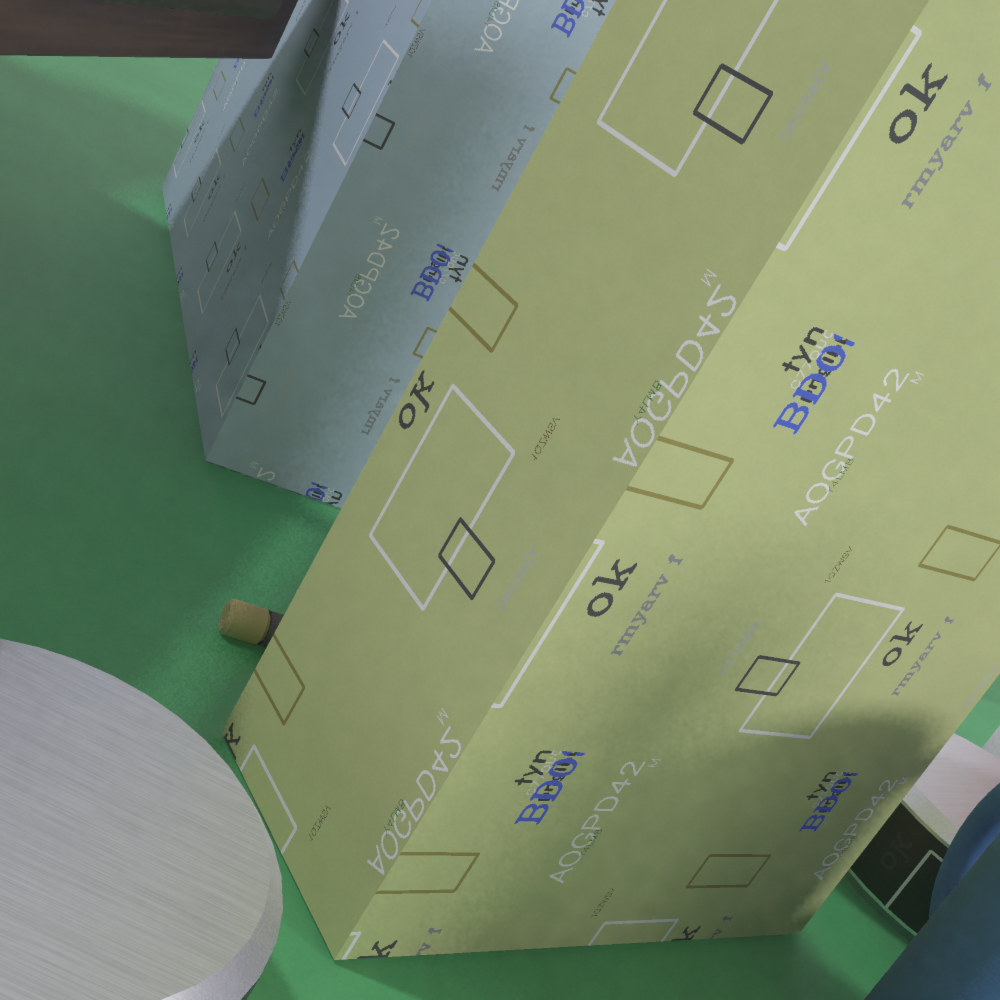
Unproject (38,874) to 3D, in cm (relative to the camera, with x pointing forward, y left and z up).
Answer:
(18.6, 6.3, -5.1)

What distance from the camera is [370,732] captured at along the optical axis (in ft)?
0.841

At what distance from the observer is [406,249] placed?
39.5 cm

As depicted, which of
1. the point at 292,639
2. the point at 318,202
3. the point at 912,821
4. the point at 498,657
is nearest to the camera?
the point at 498,657

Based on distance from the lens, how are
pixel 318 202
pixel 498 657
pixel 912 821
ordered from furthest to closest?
1. pixel 318 202
2. pixel 912 821
3. pixel 498 657

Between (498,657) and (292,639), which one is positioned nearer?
(498,657)

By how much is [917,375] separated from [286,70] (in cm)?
32.5

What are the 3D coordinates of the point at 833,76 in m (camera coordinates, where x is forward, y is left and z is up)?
(0.200, -0.049, 0.063)

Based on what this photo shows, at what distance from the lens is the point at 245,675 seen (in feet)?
1.056

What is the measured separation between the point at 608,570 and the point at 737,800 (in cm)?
9.0

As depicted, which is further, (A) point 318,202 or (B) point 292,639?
(A) point 318,202

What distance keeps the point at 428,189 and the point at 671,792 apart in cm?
19.4

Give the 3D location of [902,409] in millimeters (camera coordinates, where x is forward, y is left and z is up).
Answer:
(241, -72, 16)

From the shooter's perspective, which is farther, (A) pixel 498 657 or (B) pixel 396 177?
(B) pixel 396 177

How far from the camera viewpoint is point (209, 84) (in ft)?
2.062

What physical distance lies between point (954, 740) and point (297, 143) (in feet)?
0.933

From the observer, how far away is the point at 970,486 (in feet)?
0.874

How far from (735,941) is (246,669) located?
13.6cm

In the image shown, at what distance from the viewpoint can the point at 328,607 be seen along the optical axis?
0.274 metres

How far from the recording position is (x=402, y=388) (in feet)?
1.367

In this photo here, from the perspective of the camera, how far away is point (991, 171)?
217mm

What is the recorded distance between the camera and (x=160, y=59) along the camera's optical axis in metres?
0.931

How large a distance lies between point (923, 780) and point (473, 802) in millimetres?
188
